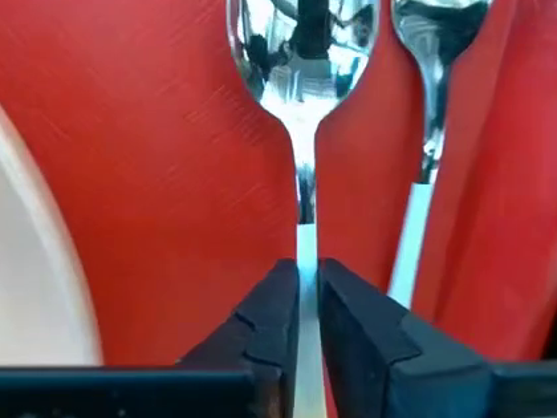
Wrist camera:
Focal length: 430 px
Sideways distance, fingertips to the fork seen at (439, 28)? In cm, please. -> 2.8 cm right, roughly.
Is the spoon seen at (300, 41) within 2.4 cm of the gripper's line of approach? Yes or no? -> no
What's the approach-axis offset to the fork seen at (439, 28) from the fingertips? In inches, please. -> The fork seen at (439, 28): 0.4 in.
